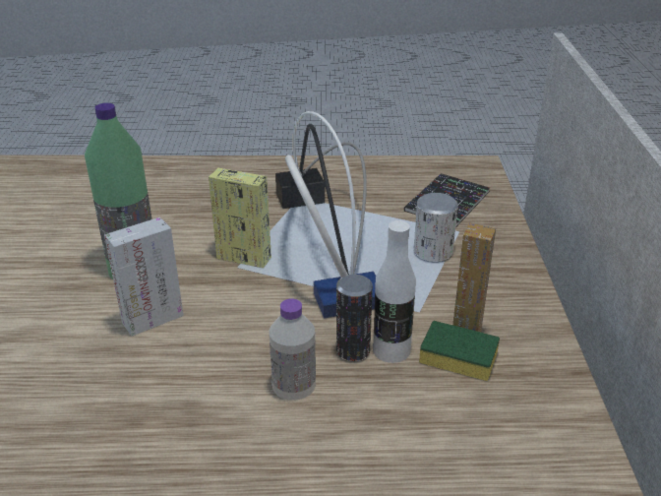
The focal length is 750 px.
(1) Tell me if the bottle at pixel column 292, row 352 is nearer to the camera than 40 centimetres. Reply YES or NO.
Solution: NO
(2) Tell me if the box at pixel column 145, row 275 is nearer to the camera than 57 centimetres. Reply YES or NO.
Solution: NO
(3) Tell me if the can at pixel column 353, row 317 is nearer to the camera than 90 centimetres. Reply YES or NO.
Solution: NO
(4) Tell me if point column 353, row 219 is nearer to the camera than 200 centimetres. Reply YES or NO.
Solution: YES
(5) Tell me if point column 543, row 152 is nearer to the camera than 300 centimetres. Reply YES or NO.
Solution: YES
